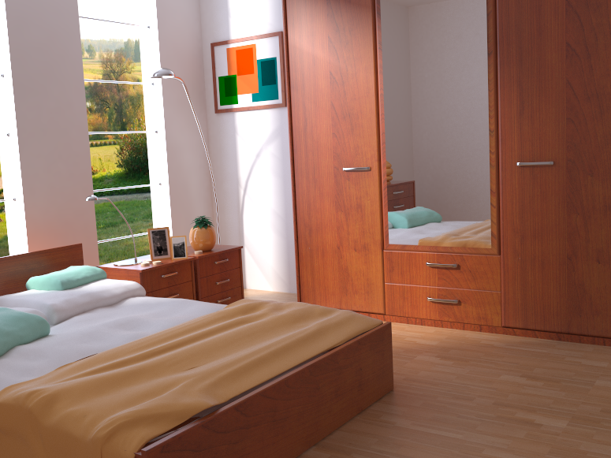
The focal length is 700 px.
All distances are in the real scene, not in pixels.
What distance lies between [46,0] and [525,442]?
11.5 feet

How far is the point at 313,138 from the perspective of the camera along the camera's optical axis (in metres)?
4.26

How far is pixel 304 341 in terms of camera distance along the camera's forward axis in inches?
104

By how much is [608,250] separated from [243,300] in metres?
1.78

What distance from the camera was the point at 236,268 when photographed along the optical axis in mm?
4529

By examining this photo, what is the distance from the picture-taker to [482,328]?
383 centimetres

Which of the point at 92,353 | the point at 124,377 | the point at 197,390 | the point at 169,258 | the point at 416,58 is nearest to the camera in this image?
the point at 197,390

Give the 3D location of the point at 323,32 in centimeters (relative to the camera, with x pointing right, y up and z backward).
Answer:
(11, 116, -413)

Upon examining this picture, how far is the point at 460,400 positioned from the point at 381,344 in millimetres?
382

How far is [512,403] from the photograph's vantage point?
281cm

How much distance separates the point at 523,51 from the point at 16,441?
9.43 ft

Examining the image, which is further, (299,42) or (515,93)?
(299,42)

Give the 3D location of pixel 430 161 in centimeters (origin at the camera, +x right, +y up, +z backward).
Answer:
(68, 37, -386)

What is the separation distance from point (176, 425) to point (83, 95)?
115 inches

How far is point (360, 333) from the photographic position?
2.81m

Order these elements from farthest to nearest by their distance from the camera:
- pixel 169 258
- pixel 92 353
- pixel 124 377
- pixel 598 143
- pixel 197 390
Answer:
pixel 169 258 → pixel 598 143 → pixel 92 353 → pixel 124 377 → pixel 197 390

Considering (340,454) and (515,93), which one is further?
(515,93)

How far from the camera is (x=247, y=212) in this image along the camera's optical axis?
5.19m

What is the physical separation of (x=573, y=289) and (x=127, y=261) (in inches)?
96.4

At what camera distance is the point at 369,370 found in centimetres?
282

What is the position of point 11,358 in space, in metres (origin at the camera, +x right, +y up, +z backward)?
(-1.11, -0.49, -2.60)

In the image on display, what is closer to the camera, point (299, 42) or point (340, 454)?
point (340, 454)

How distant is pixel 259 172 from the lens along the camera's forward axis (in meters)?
5.09
